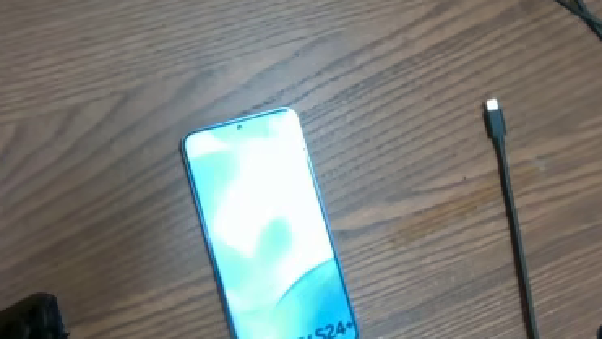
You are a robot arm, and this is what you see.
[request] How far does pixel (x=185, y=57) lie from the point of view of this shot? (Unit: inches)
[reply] 13.4 in
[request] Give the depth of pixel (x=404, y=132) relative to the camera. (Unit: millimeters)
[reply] 364 mm
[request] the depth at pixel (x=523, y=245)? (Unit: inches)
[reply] 14.7 in
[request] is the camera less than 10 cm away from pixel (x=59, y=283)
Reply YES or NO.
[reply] NO
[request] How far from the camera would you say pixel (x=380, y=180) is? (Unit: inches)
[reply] 14.1 in
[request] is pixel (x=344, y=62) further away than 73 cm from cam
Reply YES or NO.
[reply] NO
